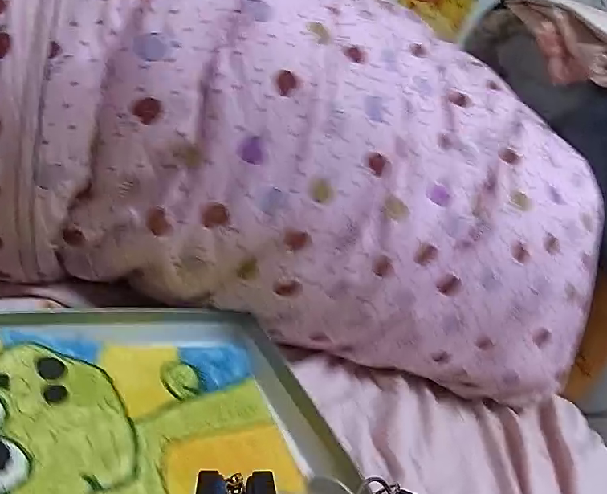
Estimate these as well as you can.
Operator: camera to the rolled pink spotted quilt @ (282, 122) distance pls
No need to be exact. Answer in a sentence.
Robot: That's 13 inches.
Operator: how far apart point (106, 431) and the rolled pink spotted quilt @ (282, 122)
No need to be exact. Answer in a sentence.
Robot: It's about 10 inches.
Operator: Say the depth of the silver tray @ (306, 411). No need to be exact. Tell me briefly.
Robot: 15 inches.
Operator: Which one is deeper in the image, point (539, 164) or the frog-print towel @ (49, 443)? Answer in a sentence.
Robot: That's point (539, 164).
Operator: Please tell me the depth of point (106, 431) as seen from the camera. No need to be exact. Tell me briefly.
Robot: Roughly 12 inches.
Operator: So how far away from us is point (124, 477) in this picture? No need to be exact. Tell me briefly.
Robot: About 11 inches.
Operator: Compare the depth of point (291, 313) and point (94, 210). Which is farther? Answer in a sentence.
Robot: My answer is point (291, 313).
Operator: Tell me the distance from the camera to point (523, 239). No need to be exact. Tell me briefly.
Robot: Roughly 18 inches.
